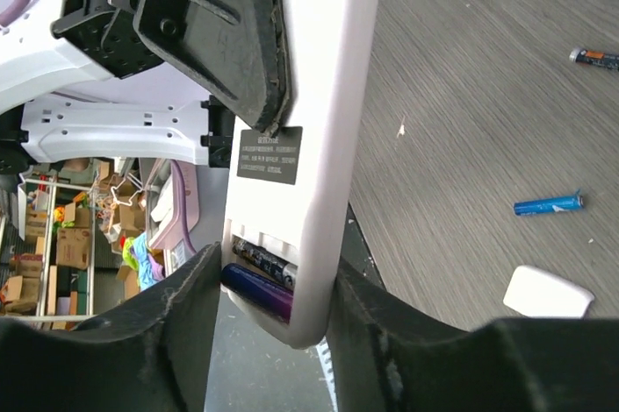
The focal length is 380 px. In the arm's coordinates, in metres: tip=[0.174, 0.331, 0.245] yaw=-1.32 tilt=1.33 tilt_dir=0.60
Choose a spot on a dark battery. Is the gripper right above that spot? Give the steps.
Dark battery: pixel (279, 269)
Spot straight below the gripper: (527, 283)
Gap right in the image ≈ 0.028 m, ignoring height (the point only appears left of the landing spot because of the viewpoint)
Gap up in the image ≈ -0.009 m, ignoring height (the point only appears above the landing spot because of the viewpoint)
Image right, in the arm's axes = (cos(yaw), sin(yaw)) = (cos(-1.32), sin(-1.32)) = (0.248, -0.969)
Image up, in the arm's axes = (-sin(yaw), cos(yaw)) = (0.969, 0.248)
Move = gap right × image right + gap up × image up = 0.028 × (0.248, -0.969) + (-0.009) × (0.969, 0.248) = (-0.002, -0.029) m
New position = tip + move = (0.174, 0.331) + (-0.002, -0.029) = (0.172, 0.302) m
Length of the move = √((-0.002)² + (-0.029)²) = 0.029 m
Lined up (within 0.02 m)? 0.029 ≥ 0.02, so no
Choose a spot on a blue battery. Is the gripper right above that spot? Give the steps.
Blue battery: pixel (566, 203)
Spot straight below the gripper: (527, 283)
Gap right in the image ≈ 0.036 m
Gap up in the image ≈ 0.052 m
Image right, in the arm's axes = (cos(yaw), sin(yaw)) = (cos(-1.32), sin(-1.32)) = (0.248, -0.969)
Image up, in the arm's axes = (-sin(yaw), cos(yaw)) = (0.969, 0.248)
Move = gap right × image right + gap up × image up = 0.036 × (0.248, -0.969) + 0.052 × (0.969, 0.248) = (0.059, -0.022) m
New position = tip + move = (0.174, 0.331) + (0.059, -0.022) = (0.233, 0.309) m
Length of the move = √(0.059² + (-0.022)²) = 0.063 m
Lined up (within 0.02 m)? 0.063 ≥ 0.02, so no
